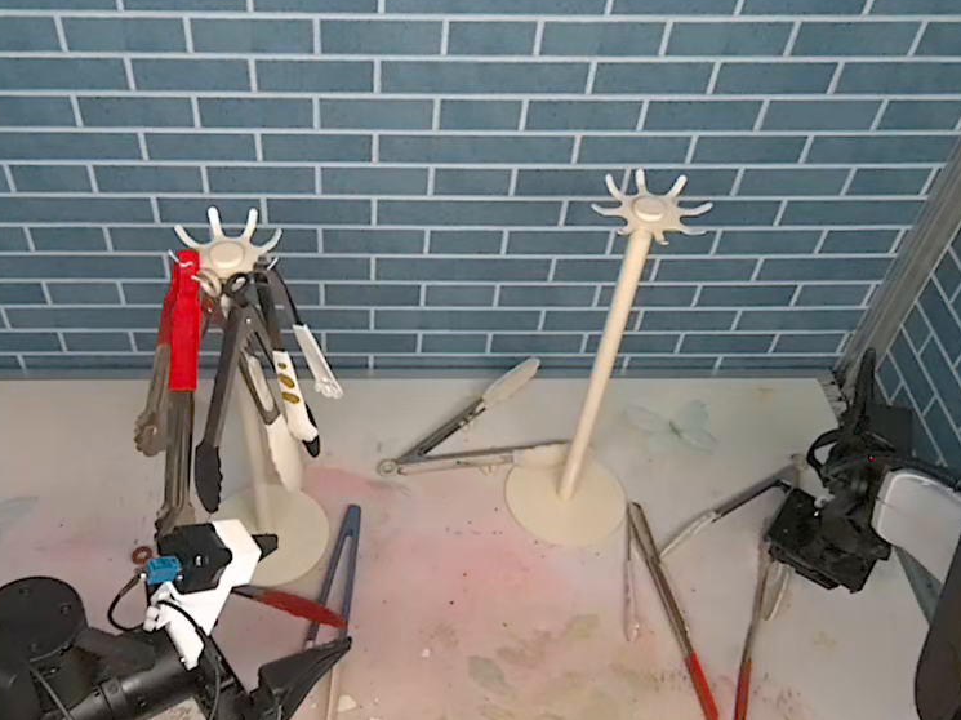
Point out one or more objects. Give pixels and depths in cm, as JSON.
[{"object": "black silicone tongs", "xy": [253, 306], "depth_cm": 75.9}, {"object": "steel tongs red handles", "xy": [648, 541], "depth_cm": 105.7}]
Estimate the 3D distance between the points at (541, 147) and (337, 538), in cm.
48.0
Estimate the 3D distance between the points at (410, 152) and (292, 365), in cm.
35.4
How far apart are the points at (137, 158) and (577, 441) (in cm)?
56.6
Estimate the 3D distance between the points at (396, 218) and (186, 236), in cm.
37.8
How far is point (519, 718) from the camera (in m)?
0.938
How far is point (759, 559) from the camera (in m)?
1.058
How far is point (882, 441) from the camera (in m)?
0.841
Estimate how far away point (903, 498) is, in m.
0.743
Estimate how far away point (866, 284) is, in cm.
117.7
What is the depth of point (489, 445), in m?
1.156
